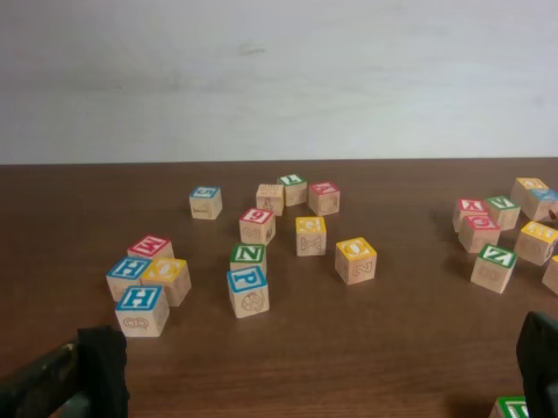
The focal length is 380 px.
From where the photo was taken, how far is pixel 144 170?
24.00 inches

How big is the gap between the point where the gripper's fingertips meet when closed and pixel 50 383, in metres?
0.054

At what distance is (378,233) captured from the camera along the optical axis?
43.7 cm

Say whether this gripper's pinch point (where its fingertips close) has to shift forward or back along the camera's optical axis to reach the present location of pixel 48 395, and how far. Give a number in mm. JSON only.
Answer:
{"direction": "back", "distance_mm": 22}

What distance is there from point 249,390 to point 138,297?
0.118 m

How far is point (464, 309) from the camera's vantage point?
32.7 centimetres

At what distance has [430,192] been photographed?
521 mm

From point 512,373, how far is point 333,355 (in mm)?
136

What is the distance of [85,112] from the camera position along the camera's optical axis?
0.597 m

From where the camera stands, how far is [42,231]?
0.466 m

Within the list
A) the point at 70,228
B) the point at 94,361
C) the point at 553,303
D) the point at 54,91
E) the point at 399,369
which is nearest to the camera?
the point at 94,361

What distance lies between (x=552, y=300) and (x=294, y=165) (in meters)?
0.396

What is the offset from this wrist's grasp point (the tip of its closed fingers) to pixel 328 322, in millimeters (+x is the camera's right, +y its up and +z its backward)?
(36, -64, -229)

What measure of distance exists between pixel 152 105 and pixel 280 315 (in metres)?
0.407

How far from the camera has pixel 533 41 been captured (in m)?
0.526

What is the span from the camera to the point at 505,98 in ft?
1.866

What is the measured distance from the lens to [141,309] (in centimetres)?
30.5

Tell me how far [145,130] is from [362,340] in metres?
0.472

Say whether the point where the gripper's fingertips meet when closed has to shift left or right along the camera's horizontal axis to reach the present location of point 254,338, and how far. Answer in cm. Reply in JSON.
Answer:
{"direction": "left", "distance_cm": 2.7}

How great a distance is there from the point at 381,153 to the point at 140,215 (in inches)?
15.12

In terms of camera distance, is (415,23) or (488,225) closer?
(488,225)

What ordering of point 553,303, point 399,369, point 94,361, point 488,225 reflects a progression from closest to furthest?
point 94,361
point 399,369
point 553,303
point 488,225

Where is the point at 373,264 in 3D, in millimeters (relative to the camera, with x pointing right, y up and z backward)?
(92, -54, -361)

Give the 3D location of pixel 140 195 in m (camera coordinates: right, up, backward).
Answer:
(-0.190, 0.018, -0.537)

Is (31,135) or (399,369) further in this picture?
(31,135)

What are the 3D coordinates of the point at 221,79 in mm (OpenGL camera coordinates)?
(-84, 192, -568)
